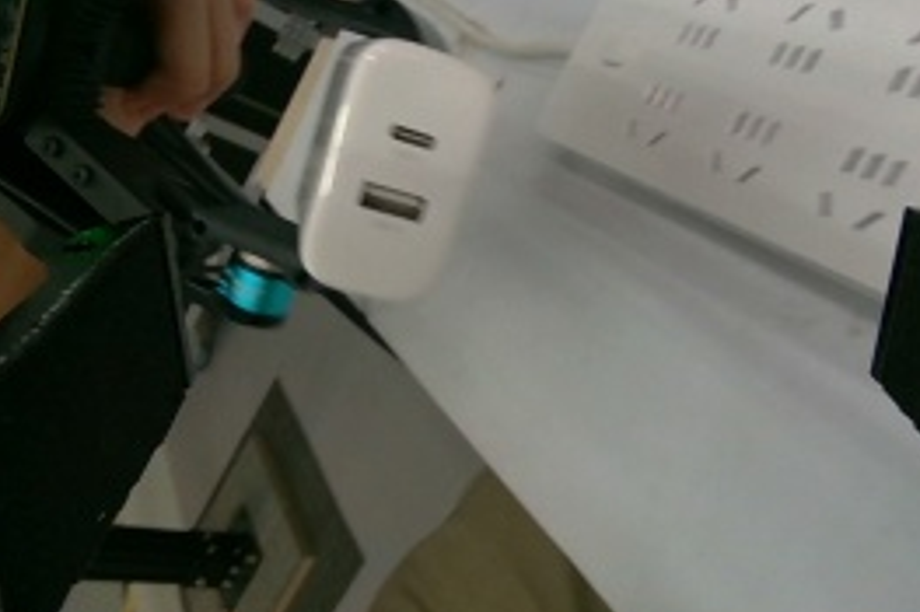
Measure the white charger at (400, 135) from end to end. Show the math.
Actual size ≈ 4.6 cm
Edges: (358, 291), (425, 48)
Size in pixels = √((425 - 358)² + (291 - 48)²) = 252 px
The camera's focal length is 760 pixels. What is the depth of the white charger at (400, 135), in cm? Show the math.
Depth = focal length × actual size / size in pixels = 760 × 4.6 / 252 = 13.9 cm
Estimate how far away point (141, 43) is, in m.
0.224
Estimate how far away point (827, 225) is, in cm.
21.4
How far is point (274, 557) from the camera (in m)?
1.801
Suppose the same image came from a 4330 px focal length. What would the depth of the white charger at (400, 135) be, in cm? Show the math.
Depth = focal length × actual size / size in pixels = 4330 × 4.6 / 252 = 79.0 cm
